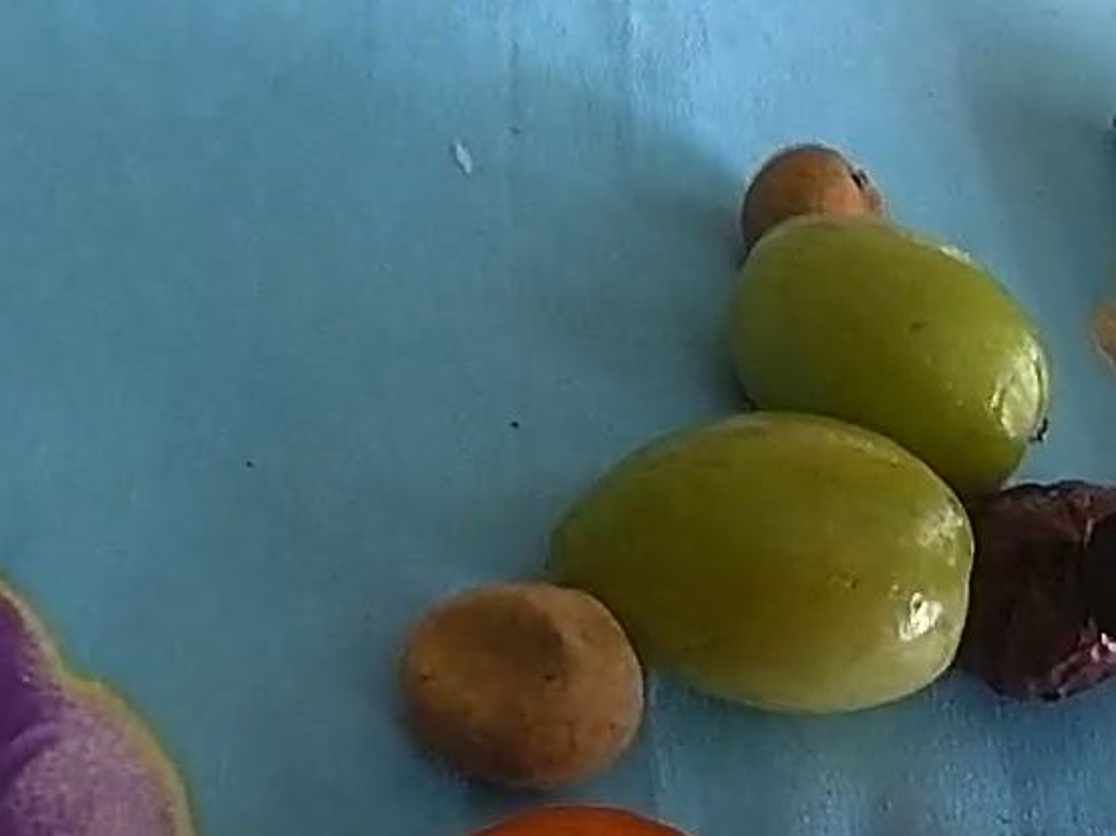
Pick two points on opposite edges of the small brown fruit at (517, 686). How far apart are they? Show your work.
Real span ≈ 2.7 cm
Opposite edges: (401, 686), (642, 686)
Span in pixels = 642 - 401 = 241 px
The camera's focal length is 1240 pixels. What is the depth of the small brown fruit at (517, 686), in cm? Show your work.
Distance = focal length · real span / span in pixels = 1240 · 2.7 / 241 = 13.9 cm
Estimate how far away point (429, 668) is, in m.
0.135
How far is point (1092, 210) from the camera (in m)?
0.252
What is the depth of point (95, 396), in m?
0.152
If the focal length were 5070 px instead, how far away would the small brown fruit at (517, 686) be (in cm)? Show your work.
Distance = focal length · real span / span in pixels = 5070 · 2.7 / 241 = 56.8 cm
